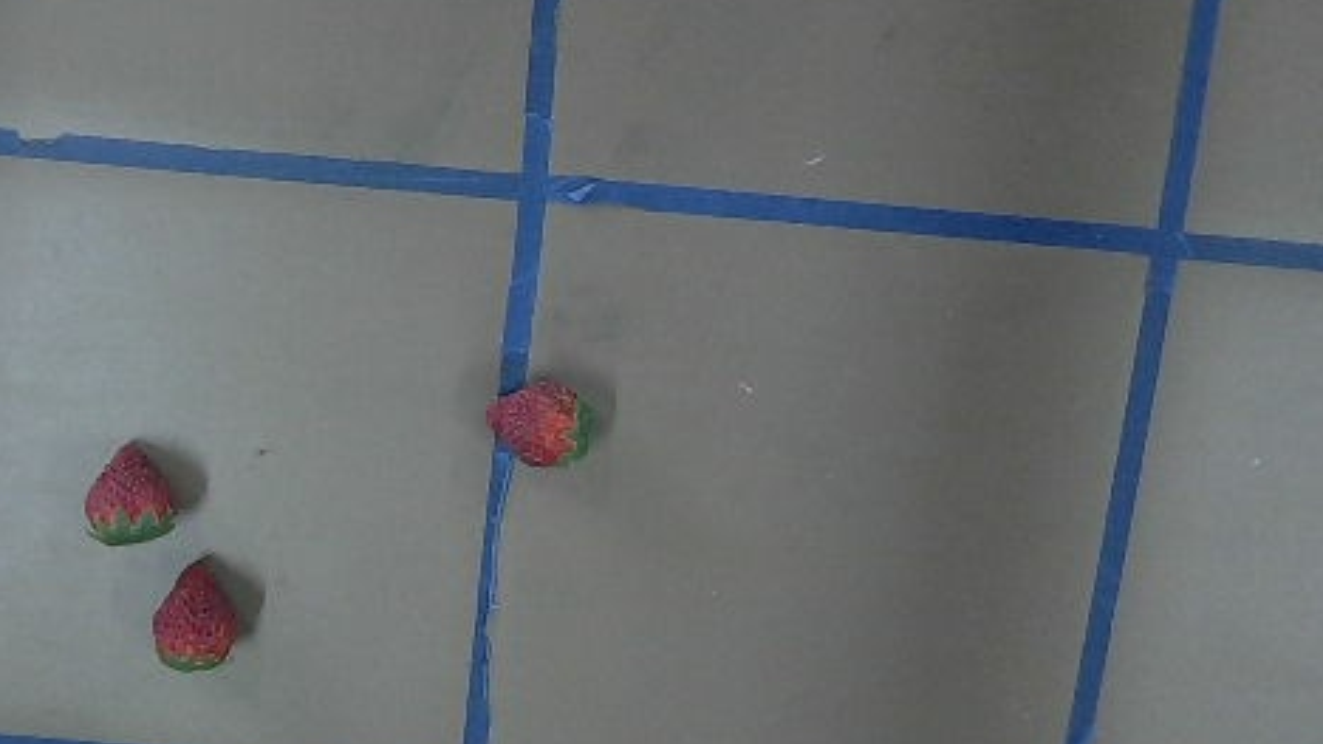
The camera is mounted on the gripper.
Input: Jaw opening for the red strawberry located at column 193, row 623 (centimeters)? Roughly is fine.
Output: 3 cm.
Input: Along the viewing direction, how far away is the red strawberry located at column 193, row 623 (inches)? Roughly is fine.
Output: 19 in.
